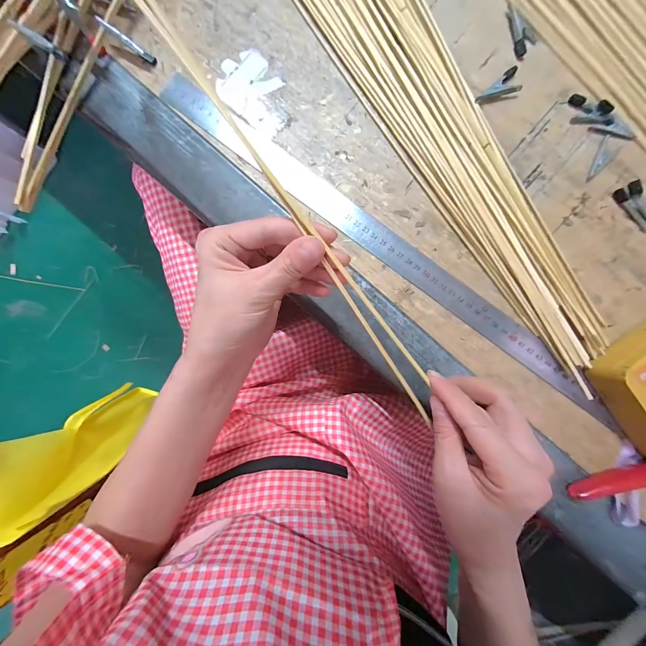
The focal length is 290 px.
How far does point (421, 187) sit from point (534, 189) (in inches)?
4.16

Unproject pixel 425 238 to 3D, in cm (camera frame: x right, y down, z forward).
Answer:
(9.7, -7.9, 27.6)

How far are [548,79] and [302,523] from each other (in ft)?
1.560

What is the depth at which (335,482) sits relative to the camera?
0.310 metres

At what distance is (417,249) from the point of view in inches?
10.88

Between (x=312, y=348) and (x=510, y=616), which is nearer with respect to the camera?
(x=510, y=616)

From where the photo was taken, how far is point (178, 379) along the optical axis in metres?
0.207

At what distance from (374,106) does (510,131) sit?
129mm

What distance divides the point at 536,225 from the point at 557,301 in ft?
0.238

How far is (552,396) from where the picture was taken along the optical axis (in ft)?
0.892

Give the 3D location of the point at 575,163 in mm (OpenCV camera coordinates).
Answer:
(237, -149, 274)

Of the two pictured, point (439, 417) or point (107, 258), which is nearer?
point (439, 417)

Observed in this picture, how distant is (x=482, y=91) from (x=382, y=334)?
243 mm

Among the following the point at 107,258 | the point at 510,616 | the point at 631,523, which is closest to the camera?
the point at 510,616

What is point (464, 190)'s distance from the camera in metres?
0.269

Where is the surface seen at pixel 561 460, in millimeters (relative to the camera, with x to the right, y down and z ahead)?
(220, 127, 270)

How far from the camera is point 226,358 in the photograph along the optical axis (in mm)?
199

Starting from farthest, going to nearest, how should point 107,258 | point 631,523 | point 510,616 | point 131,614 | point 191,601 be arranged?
point 107,258 > point 631,523 > point 510,616 > point 191,601 > point 131,614

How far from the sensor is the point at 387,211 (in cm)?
27.7

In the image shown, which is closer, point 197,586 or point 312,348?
point 197,586

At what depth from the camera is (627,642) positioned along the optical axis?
626mm

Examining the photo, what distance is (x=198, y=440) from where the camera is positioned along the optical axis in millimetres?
233

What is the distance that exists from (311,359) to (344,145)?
0.848ft
